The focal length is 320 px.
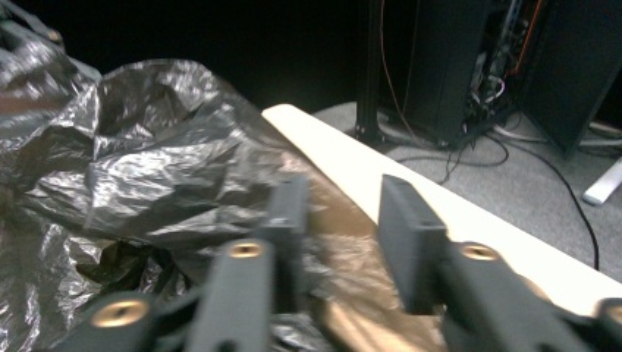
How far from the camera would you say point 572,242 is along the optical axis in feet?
3.88

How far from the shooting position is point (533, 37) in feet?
5.13

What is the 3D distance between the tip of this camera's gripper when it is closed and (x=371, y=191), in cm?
35.1

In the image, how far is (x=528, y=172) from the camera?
1.52 metres

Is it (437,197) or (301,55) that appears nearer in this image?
(437,197)

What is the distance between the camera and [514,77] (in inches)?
66.31

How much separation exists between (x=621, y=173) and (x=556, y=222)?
1.508 feet

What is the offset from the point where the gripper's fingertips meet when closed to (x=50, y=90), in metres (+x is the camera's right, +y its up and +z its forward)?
(-0.183, 0.064, 0.099)

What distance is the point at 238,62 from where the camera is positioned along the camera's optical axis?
122.5 centimetres

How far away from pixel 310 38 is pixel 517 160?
1175 mm

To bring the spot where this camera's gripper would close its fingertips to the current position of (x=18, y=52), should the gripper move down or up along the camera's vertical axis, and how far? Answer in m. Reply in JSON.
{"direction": "up", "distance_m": 0.092}

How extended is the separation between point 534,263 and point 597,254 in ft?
3.70

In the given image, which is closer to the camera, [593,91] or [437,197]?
[437,197]

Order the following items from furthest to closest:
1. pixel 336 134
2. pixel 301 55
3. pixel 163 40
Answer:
pixel 301 55
pixel 163 40
pixel 336 134

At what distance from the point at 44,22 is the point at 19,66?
90.8 cm

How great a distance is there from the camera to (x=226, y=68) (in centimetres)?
120.7

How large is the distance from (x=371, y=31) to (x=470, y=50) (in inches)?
16.34

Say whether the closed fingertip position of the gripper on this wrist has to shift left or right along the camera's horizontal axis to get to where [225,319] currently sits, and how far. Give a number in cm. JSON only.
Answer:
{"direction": "left", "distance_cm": 2.3}

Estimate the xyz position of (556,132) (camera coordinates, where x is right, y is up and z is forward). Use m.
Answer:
(1.142, 0.200, 1.468)

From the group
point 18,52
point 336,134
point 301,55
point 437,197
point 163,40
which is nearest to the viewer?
point 18,52

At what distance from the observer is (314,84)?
148.9 cm

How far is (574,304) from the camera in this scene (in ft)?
1.00

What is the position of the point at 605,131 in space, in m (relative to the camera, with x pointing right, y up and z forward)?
(1.556, 0.236, 1.674)

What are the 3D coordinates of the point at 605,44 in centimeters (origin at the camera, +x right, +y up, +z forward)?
(109.8, 49.0, 118.5)

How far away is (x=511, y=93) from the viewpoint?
68.03 inches

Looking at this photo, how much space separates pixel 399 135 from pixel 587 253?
2.985 feet
